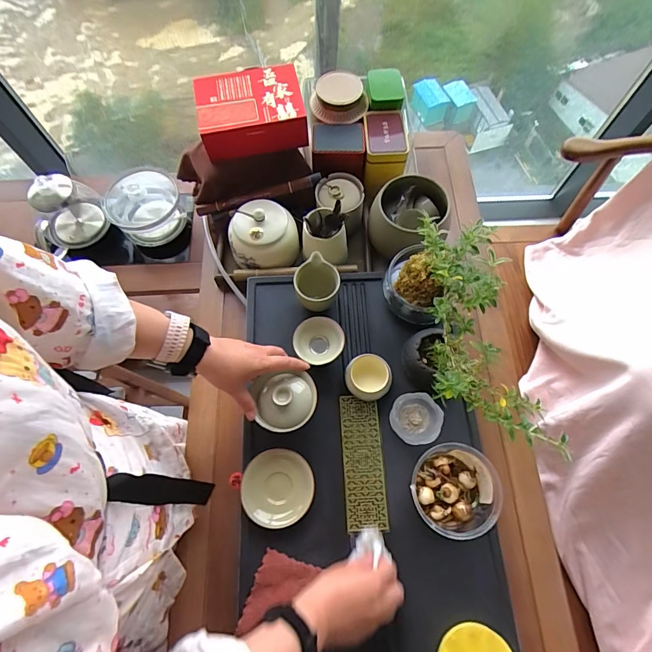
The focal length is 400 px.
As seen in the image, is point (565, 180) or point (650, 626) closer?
point (650, 626)

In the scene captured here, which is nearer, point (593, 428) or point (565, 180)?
point (593, 428)

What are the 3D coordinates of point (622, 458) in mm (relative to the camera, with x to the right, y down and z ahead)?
(556, 249, 744)

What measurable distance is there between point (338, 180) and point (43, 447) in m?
0.638

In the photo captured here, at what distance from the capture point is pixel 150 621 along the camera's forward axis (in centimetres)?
47.9

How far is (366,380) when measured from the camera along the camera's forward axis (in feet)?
2.084

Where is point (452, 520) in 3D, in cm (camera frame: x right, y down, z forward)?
(18.0, 27.6, 56.3)

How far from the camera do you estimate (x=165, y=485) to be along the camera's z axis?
44.0 cm

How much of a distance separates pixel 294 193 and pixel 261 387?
381 millimetres

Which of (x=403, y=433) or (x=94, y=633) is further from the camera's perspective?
(x=403, y=433)

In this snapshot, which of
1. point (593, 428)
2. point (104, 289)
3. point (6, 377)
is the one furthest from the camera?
point (593, 428)

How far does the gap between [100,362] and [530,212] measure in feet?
5.459

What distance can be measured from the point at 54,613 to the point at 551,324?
1061 millimetres

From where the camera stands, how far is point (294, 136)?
71.7 cm

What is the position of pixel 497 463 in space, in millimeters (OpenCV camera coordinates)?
(272, 217, 628)

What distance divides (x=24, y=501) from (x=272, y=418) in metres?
0.372

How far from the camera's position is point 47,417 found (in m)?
0.273

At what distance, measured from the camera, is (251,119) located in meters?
0.664

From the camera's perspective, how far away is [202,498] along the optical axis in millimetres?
567

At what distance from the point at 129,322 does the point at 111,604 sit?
0.260 meters

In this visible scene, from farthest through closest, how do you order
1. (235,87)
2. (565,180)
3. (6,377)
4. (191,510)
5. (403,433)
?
(565,180) > (235,87) > (403,433) > (191,510) > (6,377)

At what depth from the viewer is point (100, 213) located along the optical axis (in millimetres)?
929

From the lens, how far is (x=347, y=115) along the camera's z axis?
781 mm
